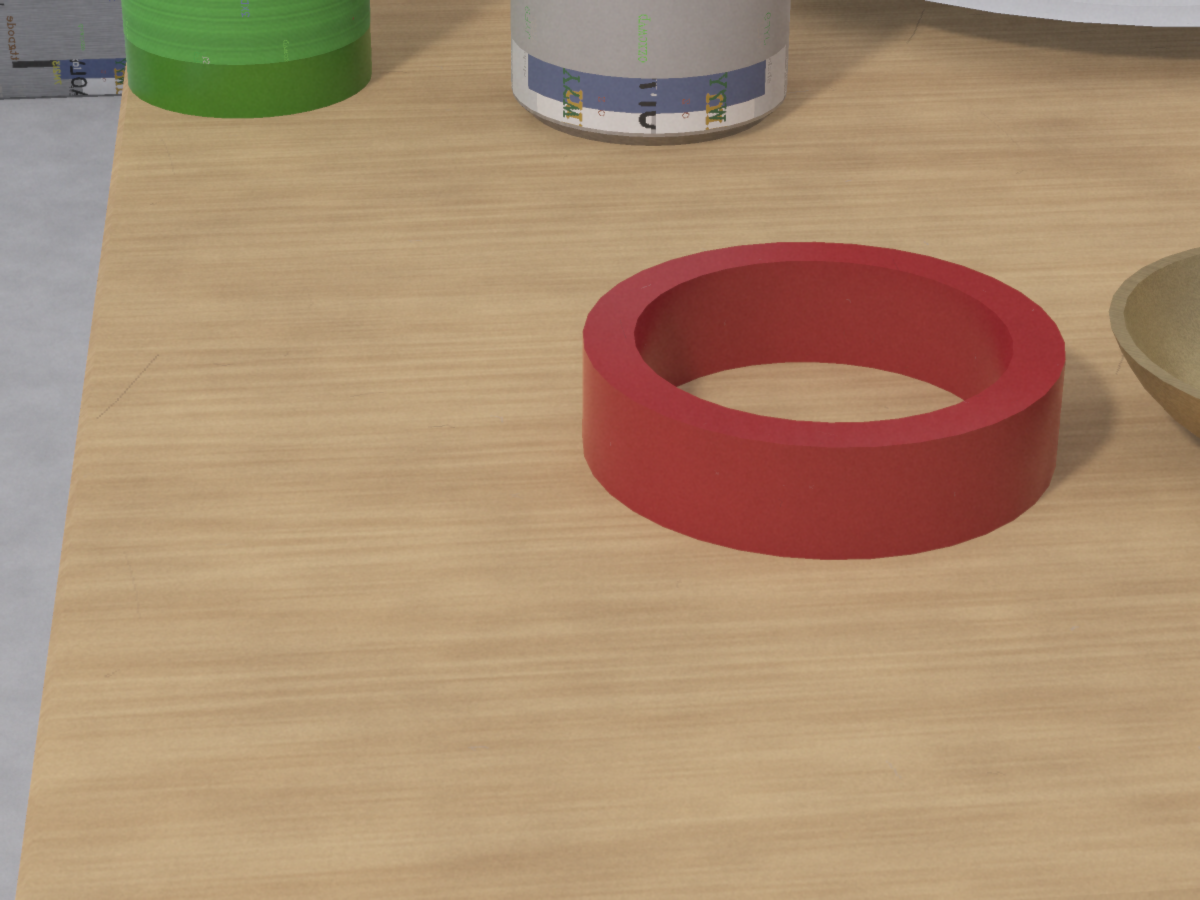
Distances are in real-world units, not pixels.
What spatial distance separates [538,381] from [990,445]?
0.364 feet

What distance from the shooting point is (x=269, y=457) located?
551mm

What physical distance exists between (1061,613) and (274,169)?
273mm

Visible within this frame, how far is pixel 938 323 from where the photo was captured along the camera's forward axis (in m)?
0.57

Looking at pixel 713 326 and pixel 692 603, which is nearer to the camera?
pixel 692 603

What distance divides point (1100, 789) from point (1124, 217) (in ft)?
0.81

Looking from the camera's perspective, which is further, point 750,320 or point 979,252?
point 979,252

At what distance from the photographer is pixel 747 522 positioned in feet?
1.69

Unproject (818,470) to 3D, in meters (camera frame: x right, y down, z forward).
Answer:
(0.041, 0.004, 0.506)

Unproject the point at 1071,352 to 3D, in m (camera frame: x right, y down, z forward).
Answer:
(0.103, -0.021, 0.597)

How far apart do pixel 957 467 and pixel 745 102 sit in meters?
0.22

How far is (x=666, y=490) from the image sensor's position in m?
0.52

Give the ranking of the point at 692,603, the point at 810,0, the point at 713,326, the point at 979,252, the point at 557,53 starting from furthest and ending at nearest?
the point at 810,0
the point at 557,53
the point at 979,252
the point at 713,326
the point at 692,603

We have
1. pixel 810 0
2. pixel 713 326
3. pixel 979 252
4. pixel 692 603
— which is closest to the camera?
pixel 692 603

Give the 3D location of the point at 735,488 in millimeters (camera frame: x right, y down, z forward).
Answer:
(25, 7, 512)

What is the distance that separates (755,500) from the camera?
512mm

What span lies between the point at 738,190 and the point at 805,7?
0.479 feet

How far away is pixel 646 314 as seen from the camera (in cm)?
56.0

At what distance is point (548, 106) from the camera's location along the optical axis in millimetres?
708

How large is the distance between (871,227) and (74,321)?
176.5 cm

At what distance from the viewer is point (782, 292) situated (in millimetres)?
583

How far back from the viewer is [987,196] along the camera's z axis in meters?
0.68
